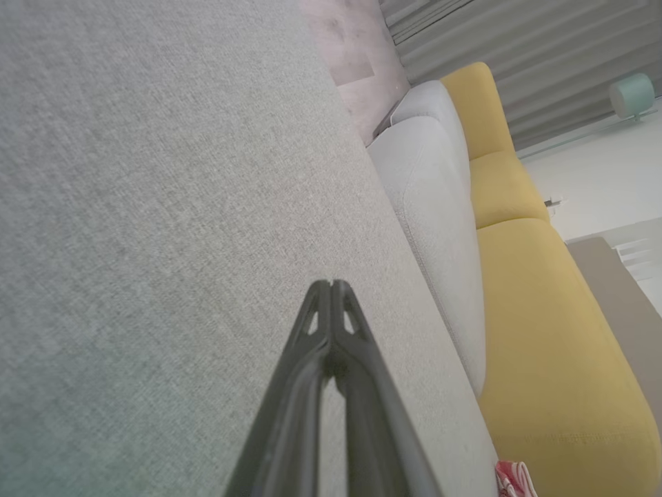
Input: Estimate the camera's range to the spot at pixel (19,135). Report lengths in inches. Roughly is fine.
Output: ~4 in
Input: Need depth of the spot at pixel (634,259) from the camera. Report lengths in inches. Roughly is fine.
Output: ~65 in
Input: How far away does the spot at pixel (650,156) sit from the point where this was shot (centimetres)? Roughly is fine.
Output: ~212 cm
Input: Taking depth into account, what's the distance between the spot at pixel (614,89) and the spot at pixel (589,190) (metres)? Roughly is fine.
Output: ~1.14 m
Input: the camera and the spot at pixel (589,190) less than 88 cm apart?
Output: no
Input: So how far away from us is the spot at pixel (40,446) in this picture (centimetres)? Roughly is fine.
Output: ~9 cm
